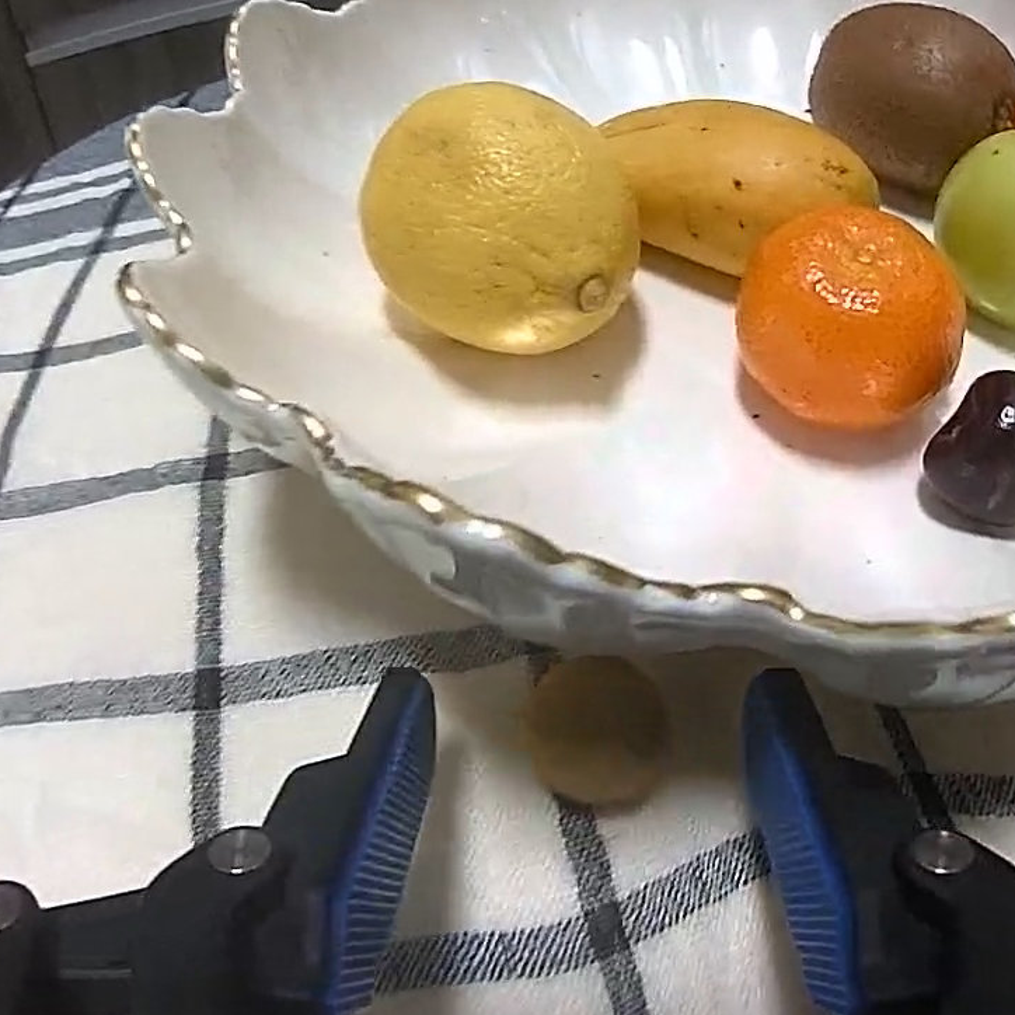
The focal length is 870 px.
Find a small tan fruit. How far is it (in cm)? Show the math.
Position in the image: (596, 728)
Edge pixels: (518, 733), (670, 733)
Size in pixels = 670 - 518 = 152 px
Real size ~ 2.4 cm
Depth = focal length * real size / size in pixels = 870 * 2.4 / 152 = 13.7 cm
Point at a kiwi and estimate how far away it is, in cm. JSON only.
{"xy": [911, 90], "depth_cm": 20.3}
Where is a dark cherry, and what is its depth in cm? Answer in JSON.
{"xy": [996, 447], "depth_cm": 14.3}
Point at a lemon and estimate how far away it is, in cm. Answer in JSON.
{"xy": [498, 216], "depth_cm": 15.1}
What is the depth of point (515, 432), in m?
0.17
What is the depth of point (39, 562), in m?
0.16
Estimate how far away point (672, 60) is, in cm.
26.3
